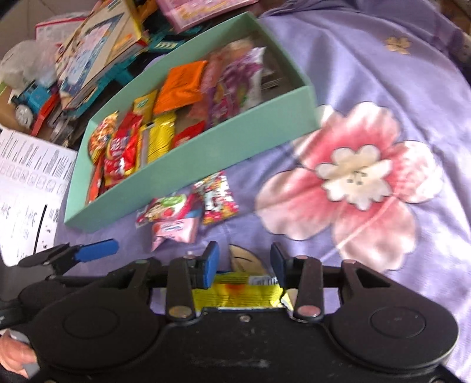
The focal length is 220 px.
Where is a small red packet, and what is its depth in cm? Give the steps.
Pixel: (193, 129)
Endpoints: (172, 143), (205, 123)
Apparent span = √((205 − 172)² + (143 − 123)²) = 39 px
True span ≈ 4.7 cm
Distance = focal length × true span ÷ apparent span = 220 × 4.7 ÷ 39 = 26.5 cm
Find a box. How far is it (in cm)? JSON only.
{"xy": [280, 120], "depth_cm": 18.1}
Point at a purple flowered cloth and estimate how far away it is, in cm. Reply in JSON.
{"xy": [375, 188], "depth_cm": 15.5}
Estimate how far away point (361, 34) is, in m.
0.221
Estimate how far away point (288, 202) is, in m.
0.183
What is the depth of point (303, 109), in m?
0.173
